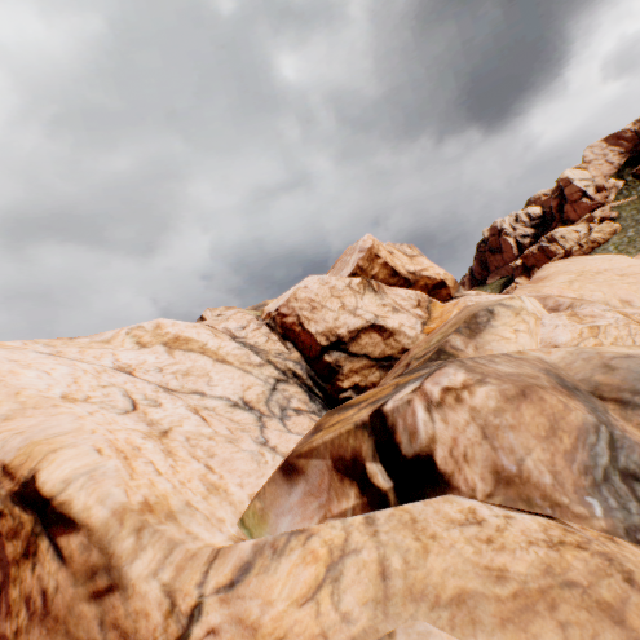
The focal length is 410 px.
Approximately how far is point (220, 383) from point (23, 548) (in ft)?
31.7

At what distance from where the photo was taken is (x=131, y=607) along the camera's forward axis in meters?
5.95

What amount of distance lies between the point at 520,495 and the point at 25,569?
8972 mm

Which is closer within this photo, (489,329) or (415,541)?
(415,541)

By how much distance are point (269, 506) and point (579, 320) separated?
12001mm

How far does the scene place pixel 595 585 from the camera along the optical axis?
5.54 metres

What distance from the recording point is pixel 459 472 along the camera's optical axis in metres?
7.22

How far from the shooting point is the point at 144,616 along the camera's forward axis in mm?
5847

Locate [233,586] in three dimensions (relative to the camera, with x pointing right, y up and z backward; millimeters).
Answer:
(-1284, -3991, -5949)

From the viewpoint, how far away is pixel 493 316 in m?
13.2

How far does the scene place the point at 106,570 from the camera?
20.6 feet

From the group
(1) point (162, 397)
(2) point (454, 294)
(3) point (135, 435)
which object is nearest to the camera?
(3) point (135, 435)

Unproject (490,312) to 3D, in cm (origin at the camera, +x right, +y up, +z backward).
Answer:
(554, 20, -1337)

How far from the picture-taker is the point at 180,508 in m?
7.89

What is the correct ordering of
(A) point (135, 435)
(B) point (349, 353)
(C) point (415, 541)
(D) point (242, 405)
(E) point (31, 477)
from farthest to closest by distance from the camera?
(B) point (349, 353), (D) point (242, 405), (A) point (135, 435), (E) point (31, 477), (C) point (415, 541)

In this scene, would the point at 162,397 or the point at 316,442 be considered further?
the point at 162,397

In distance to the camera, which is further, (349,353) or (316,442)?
(349,353)

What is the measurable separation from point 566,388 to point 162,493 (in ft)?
27.9

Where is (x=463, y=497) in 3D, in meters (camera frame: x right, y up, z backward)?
(2.58, -3.20, -7.21)

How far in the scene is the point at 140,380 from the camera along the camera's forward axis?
1463 centimetres

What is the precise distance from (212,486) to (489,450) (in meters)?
6.32

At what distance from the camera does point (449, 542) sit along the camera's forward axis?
20.4ft

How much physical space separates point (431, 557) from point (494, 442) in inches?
96.6
